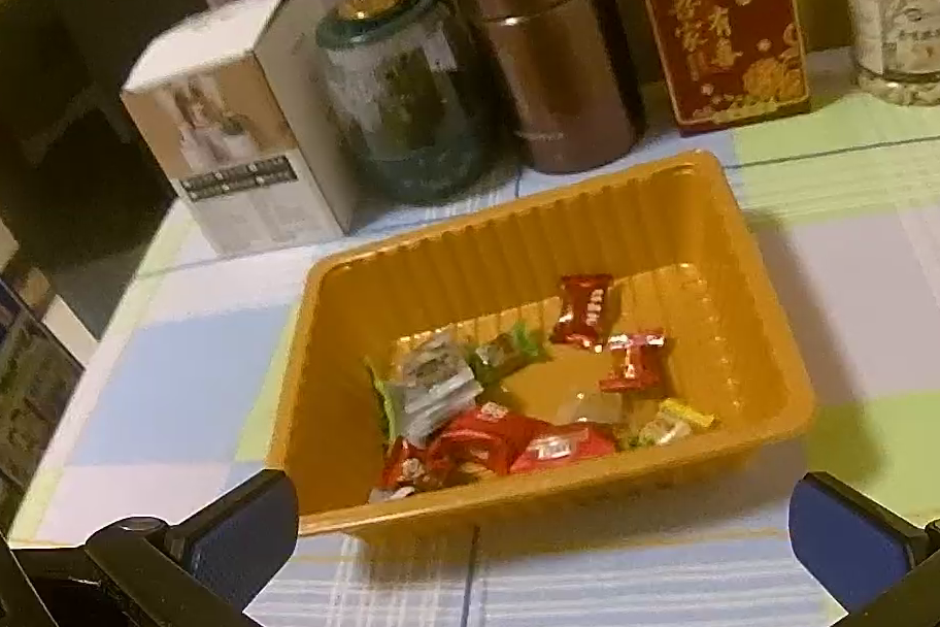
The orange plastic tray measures 10.9 in across.
